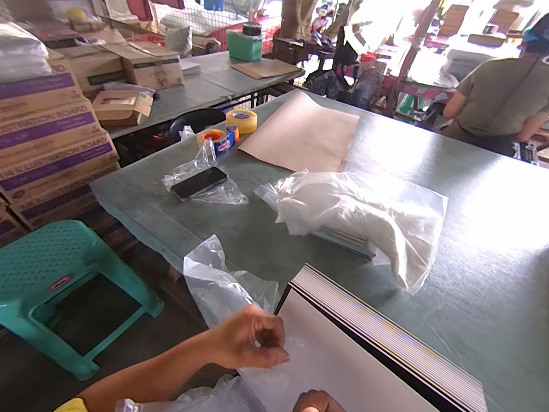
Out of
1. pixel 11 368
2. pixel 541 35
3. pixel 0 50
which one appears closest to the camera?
pixel 0 50

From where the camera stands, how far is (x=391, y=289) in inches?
21.18

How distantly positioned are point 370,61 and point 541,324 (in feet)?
6.795

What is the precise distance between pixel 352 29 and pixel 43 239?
259.0 cm

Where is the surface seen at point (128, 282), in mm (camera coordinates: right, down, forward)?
(-698, 367, 1109)

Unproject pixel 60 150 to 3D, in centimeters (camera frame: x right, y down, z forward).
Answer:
(-94.4, -24.4, 102.6)

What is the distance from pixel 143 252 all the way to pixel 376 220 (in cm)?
157.6

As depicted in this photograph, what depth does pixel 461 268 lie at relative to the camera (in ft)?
1.957

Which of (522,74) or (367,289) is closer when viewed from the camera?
(367,289)

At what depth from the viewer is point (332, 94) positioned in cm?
221.3

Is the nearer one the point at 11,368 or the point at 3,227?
the point at 3,227

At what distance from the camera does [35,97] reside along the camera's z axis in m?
0.903

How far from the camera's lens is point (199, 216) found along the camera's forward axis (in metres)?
0.654

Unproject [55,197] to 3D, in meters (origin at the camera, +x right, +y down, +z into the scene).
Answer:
(-0.999, -0.041, 1.060)

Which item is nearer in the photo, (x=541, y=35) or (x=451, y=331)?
(x=451, y=331)

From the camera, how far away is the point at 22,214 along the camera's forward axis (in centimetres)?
102.4

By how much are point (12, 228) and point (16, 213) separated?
6.9 cm

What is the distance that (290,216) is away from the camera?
23.07 inches

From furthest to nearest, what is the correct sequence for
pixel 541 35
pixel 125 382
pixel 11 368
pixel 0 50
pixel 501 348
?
pixel 11 368, pixel 541 35, pixel 0 50, pixel 501 348, pixel 125 382

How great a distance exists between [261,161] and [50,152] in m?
0.931

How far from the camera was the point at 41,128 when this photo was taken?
3.168ft

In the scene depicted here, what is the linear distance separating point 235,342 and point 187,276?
0.549 ft

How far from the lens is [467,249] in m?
0.647
